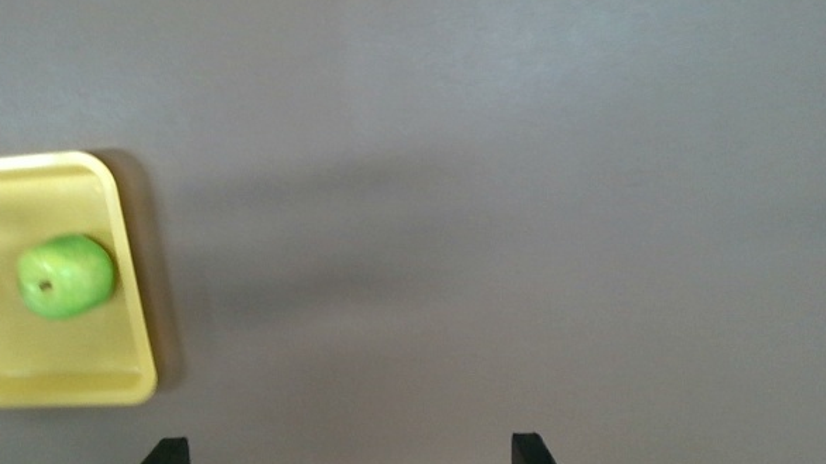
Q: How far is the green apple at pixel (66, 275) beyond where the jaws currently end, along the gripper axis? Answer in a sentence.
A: Depth-wise, along the approach, the green apple at pixel (66, 275) lies in front of the fingers by 33.3 centimeters.
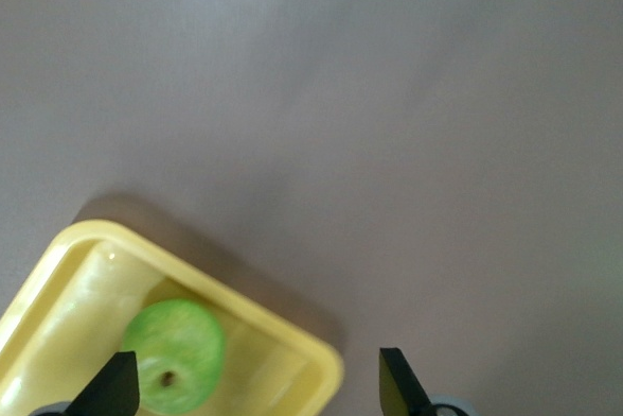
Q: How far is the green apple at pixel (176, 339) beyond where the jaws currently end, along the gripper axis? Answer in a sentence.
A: Depth-wise, along the approach, the green apple at pixel (176, 339) lies in front of the fingers by 11.5 centimeters.
